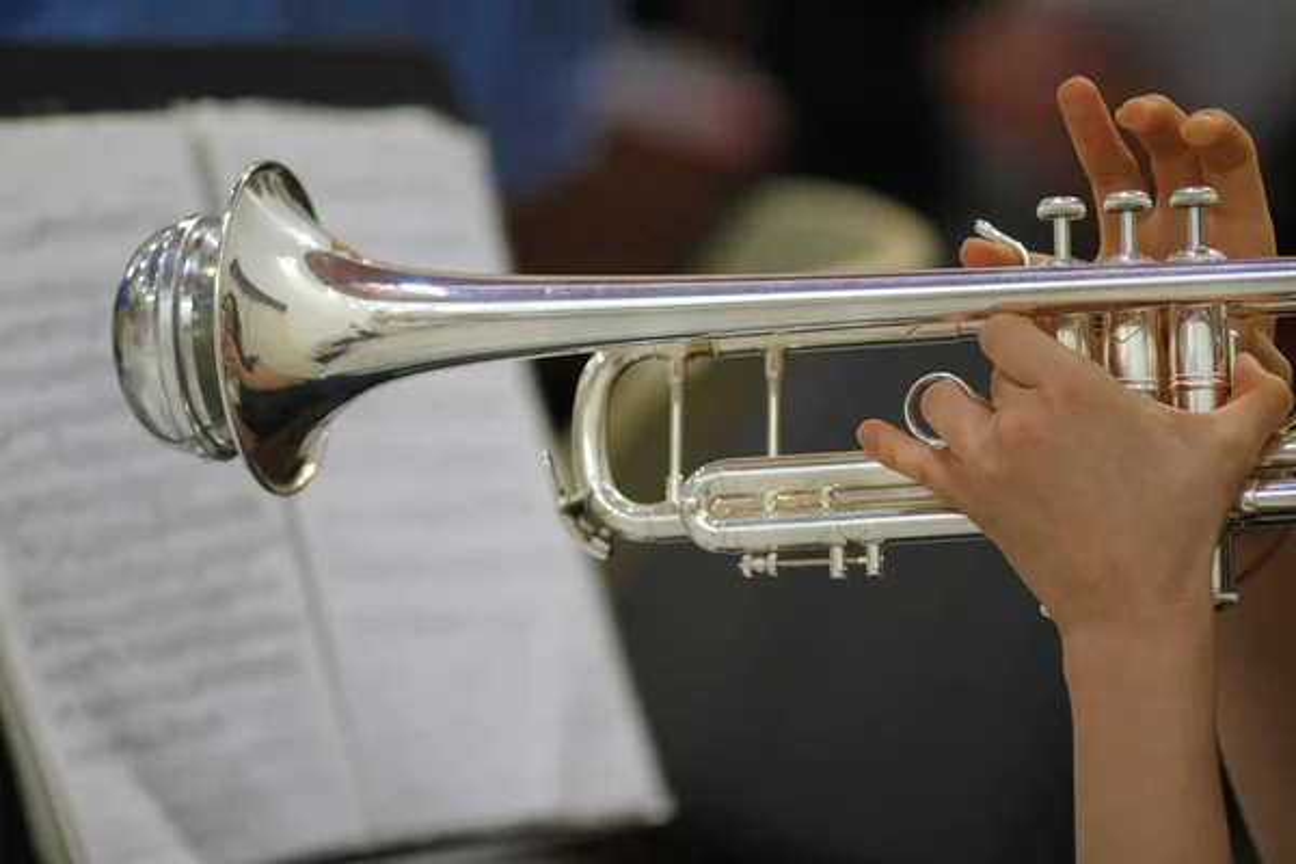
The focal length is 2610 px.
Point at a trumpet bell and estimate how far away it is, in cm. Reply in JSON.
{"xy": [225, 331], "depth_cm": 93.4}
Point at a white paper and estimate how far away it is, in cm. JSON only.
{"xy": [452, 519], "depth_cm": 119.7}
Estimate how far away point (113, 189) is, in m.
1.11
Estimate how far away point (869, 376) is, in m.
1.36
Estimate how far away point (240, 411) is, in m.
0.94
